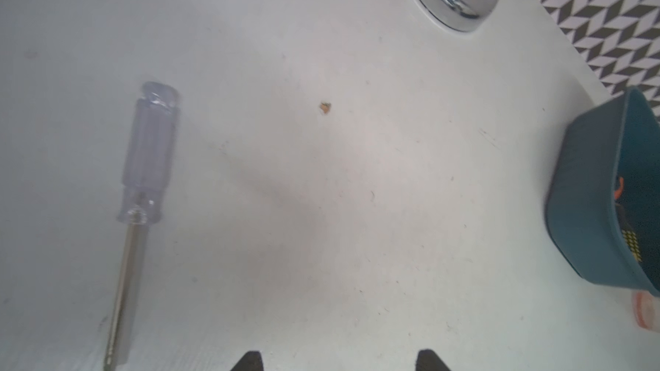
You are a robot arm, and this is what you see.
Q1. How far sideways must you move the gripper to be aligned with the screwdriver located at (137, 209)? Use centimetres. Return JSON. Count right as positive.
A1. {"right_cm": -10.7}

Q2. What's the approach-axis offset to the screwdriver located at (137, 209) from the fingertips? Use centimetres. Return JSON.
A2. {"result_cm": 6.5}

